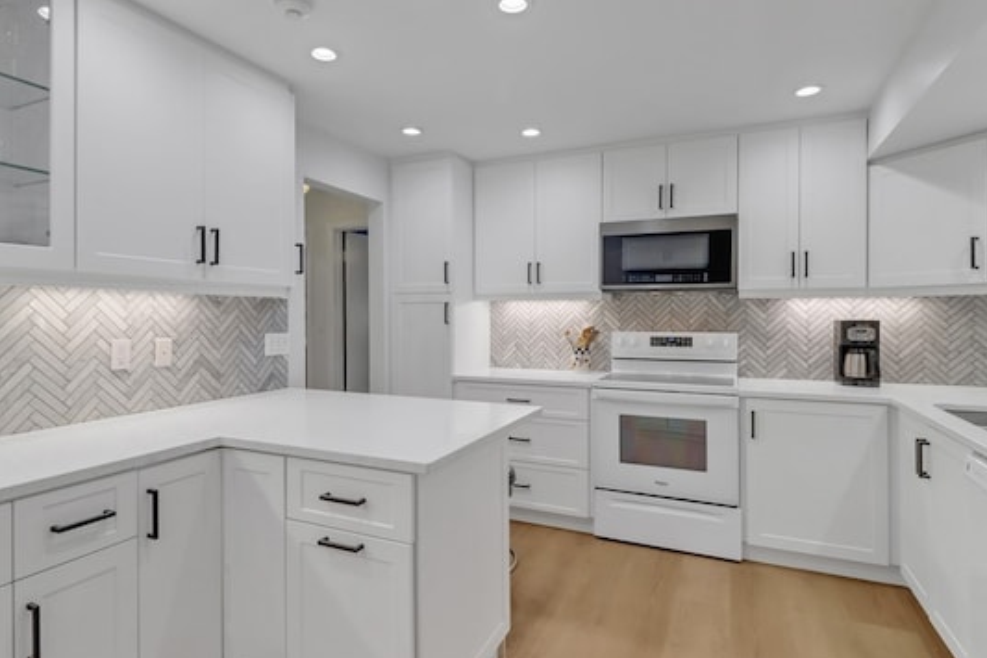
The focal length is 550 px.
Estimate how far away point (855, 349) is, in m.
2.943
